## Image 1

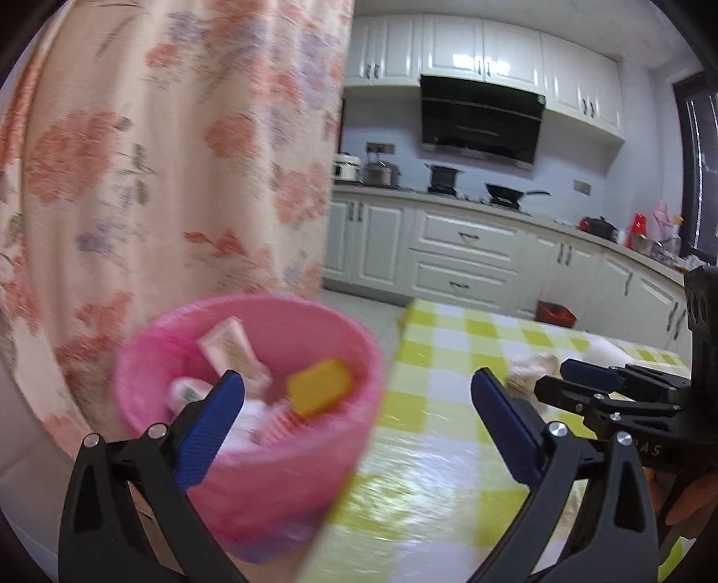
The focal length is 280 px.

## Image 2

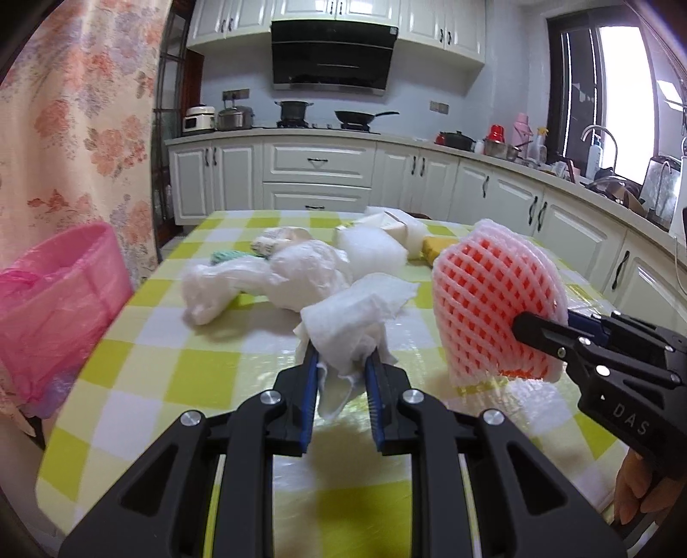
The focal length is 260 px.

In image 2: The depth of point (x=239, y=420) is 0.065 metres.
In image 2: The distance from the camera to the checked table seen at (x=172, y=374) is 0.175 metres.
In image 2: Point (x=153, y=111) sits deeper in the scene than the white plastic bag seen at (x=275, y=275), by 1.129 metres.
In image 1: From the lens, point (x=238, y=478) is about 0.119 metres away.
